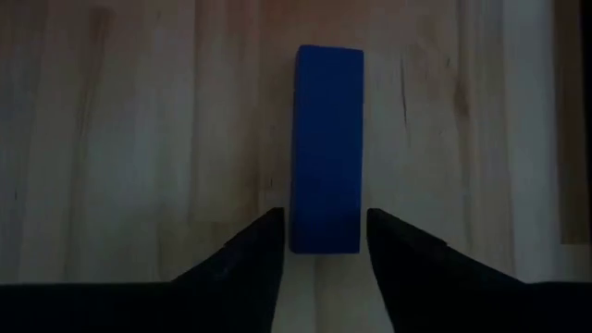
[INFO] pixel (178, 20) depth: 11.0 cm
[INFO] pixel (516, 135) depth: 12.8 cm
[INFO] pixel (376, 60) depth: 12.1 cm
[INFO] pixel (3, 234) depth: 9.8 cm
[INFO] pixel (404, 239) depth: 7.9 cm
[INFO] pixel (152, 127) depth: 10.7 cm
